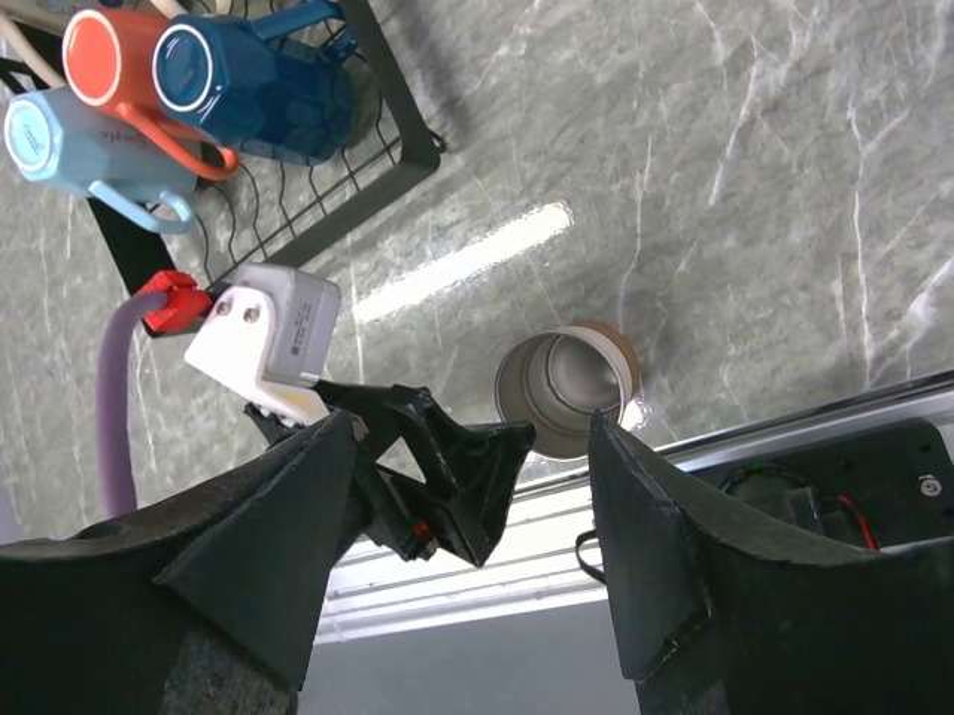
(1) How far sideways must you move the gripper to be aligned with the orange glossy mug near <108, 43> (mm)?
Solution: 238 mm to the left
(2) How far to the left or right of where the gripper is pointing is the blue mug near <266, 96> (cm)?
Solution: 13.1 cm to the left
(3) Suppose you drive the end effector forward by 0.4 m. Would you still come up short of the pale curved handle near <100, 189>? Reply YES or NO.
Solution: NO
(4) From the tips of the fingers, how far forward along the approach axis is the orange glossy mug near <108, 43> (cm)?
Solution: about 30.2 cm
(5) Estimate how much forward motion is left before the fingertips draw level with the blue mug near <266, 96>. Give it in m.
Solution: about 0.262 m
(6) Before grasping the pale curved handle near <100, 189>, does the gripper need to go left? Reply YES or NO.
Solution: YES
